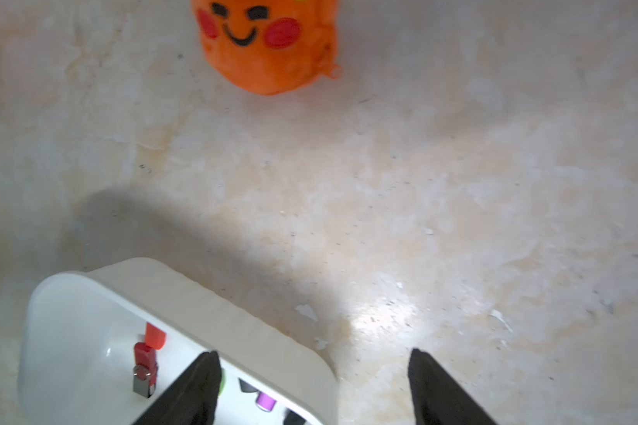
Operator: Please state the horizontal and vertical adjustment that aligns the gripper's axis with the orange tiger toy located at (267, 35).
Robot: left: 20 millimetres and up: 108 millimetres
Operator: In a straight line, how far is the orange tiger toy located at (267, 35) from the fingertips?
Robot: approximately 146 millimetres
